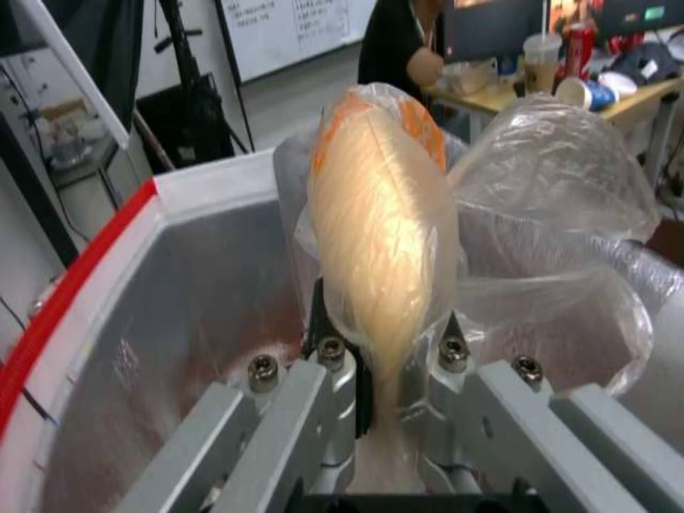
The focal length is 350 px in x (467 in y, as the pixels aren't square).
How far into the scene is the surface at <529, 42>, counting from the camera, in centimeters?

About 99.0 cm

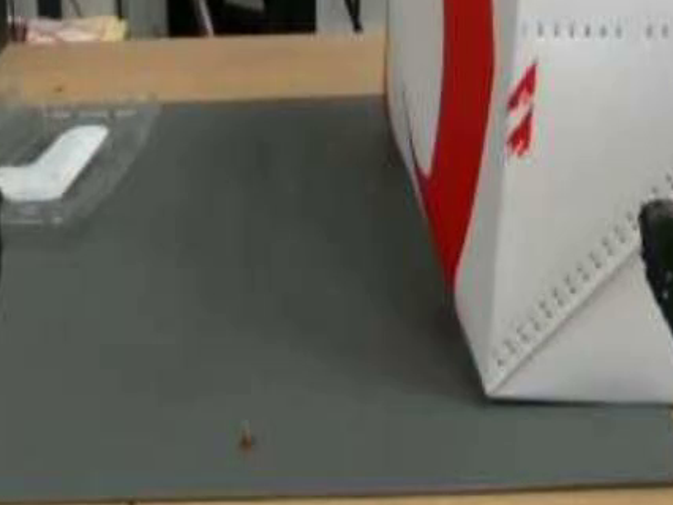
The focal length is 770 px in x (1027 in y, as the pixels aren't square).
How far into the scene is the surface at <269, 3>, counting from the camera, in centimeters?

About 247.4 cm

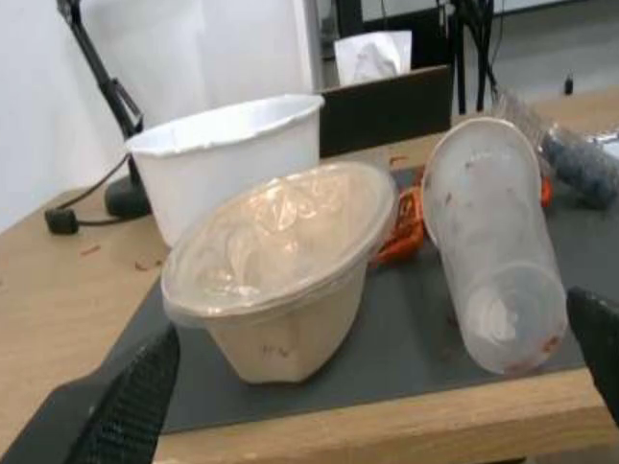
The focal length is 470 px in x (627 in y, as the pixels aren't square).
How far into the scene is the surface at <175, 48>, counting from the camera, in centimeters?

About 83.2 cm

